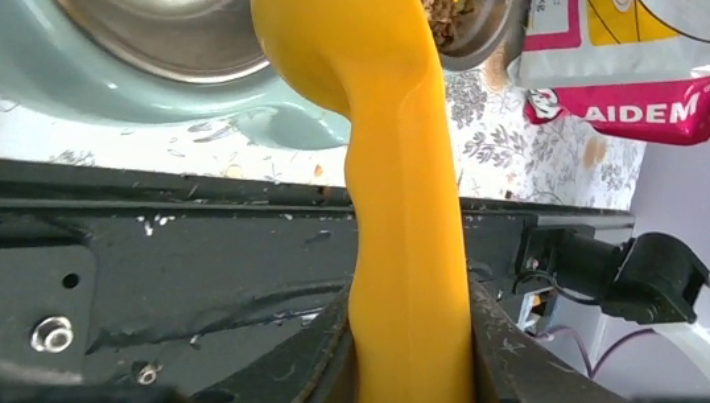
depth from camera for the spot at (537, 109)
about 19.1 inches

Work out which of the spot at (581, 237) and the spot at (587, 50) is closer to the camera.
the spot at (587, 50)

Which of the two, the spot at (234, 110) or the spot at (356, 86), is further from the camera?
the spot at (234, 110)

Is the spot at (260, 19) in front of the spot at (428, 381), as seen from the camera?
no

